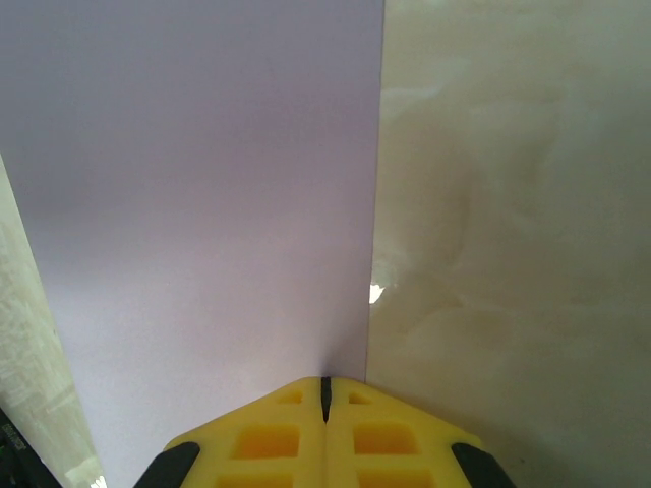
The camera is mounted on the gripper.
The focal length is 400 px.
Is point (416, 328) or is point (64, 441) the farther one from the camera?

Point (64, 441), it's more distant.

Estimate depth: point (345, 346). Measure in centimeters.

8.7 centimeters from the camera.

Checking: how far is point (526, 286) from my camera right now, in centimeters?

About 6.1 centimeters from the camera.

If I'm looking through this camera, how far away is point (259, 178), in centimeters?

The camera is 8.8 centimeters from point (259, 178).

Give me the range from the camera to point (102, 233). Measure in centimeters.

Its depth is about 14.1 centimeters.

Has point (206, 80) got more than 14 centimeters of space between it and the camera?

No.

